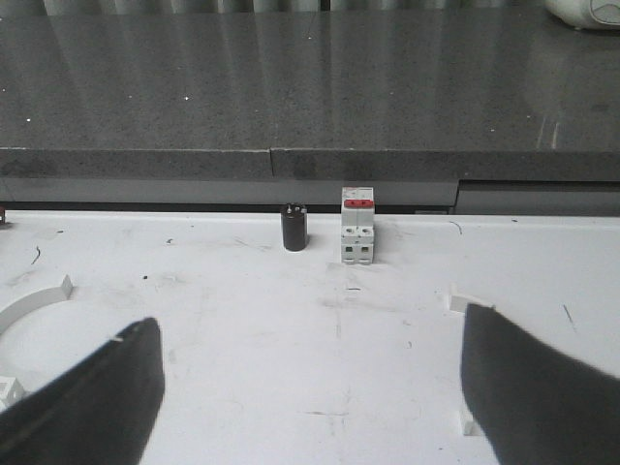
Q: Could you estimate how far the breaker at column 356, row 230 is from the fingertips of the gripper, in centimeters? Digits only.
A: 41.7
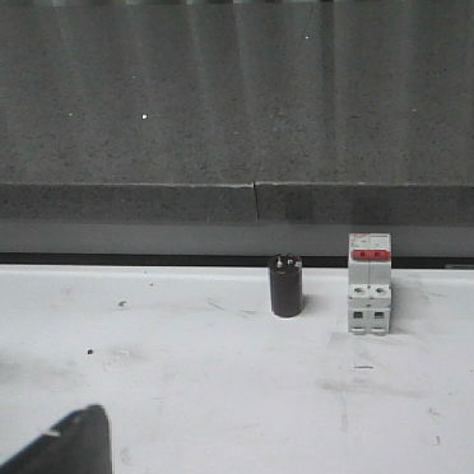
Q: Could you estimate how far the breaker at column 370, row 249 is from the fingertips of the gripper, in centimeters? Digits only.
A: 42.0
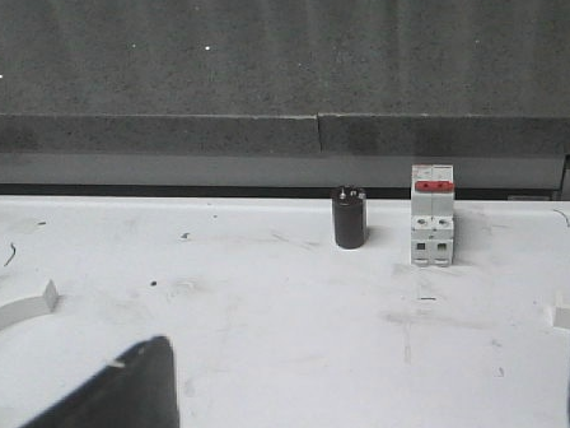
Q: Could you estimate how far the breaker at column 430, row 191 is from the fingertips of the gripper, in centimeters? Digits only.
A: 40.8
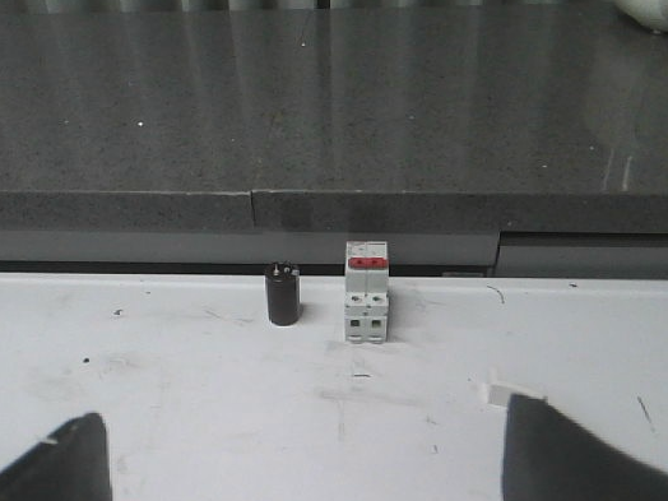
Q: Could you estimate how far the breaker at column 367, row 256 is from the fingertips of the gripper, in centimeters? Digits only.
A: 41.9
